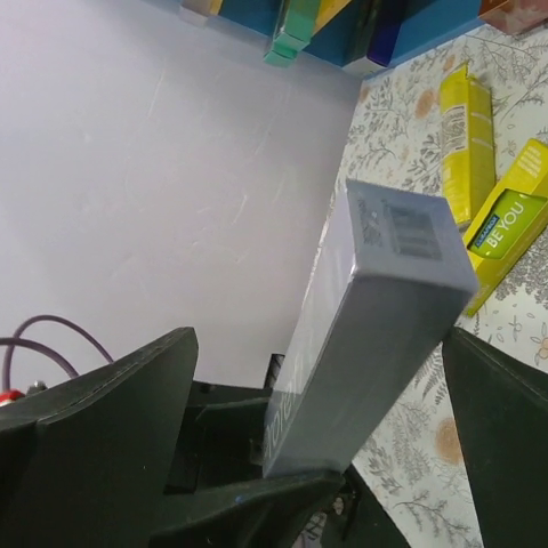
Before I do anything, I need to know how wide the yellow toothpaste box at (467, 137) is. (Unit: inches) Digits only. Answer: 1.8
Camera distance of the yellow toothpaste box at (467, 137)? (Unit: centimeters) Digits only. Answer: 42.2
